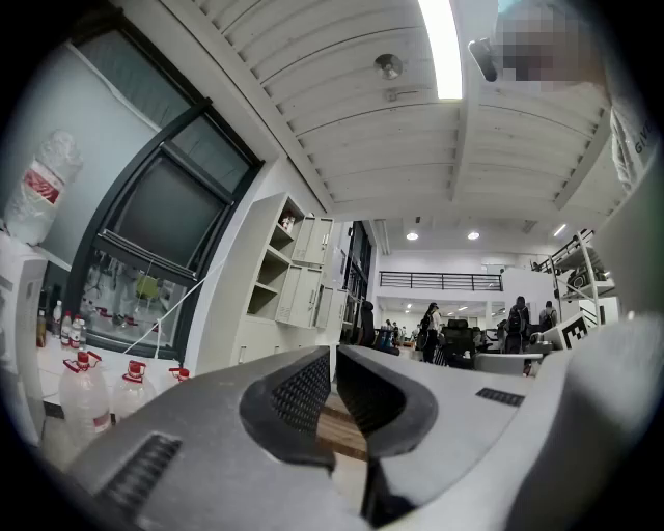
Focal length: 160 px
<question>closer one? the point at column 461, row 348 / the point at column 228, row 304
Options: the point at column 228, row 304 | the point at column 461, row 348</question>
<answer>the point at column 228, row 304</answer>
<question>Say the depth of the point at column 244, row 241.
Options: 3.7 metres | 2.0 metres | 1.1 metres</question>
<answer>1.1 metres</answer>
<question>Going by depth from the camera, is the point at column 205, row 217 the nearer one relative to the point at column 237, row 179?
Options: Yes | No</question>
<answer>Yes</answer>
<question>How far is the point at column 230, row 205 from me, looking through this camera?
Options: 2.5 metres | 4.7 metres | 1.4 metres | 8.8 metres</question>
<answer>1.4 metres</answer>
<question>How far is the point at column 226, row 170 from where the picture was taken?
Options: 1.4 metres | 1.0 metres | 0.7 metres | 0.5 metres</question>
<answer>1.4 metres</answer>
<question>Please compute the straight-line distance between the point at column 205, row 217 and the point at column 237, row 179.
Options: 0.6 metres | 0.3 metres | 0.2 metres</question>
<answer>0.6 metres</answer>
